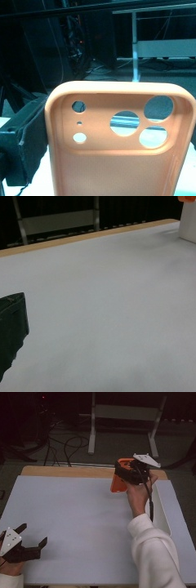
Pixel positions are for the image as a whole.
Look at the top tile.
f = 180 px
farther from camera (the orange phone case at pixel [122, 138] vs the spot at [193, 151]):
the spot at [193, 151]
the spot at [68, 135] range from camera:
9.4 centimetres
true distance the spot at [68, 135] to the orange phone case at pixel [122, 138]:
2.9 centimetres
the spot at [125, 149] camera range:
9.9 centimetres
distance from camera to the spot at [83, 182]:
11.0 centimetres
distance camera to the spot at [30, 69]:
137.6 centimetres
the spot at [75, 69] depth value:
173.5 centimetres
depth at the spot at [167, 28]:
164.5 centimetres
